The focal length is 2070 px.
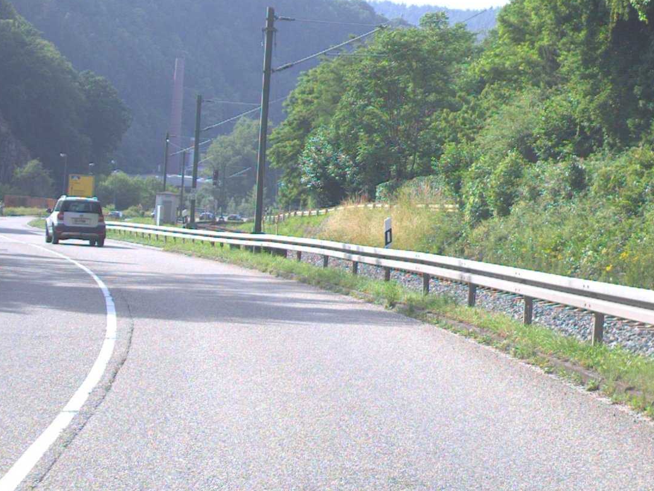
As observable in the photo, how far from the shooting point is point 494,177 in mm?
64645

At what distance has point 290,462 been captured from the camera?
39.9 feet

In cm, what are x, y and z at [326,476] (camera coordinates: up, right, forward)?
(-130, 0, 1171)

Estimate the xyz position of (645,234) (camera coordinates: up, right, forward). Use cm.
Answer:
(23, 691, 4465)

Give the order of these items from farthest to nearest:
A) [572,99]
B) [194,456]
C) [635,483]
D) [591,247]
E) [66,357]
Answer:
1. [572,99]
2. [591,247]
3. [66,357]
4. [194,456]
5. [635,483]

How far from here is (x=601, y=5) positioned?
6235 centimetres

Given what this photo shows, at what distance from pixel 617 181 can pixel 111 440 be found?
37.2 meters

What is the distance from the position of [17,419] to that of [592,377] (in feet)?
19.4

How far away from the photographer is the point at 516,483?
37.8 feet

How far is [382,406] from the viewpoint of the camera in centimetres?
1580

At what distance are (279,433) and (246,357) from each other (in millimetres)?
6657

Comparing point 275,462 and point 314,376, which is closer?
point 275,462

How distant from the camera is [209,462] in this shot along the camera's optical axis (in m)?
12.3

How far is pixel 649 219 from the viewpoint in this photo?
4518 cm

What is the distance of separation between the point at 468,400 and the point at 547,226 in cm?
3794

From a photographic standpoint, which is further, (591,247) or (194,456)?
(591,247)

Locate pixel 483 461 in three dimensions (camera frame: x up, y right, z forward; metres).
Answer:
(-1.30, 0.95, 12.54)

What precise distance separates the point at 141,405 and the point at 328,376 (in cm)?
329

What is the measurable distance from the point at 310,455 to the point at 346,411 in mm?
2738

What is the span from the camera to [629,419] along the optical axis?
15207 mm

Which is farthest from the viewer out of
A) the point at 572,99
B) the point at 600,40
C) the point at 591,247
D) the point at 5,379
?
the point at 572,99

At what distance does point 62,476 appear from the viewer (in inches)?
451

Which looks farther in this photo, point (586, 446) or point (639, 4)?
point (639, 4)
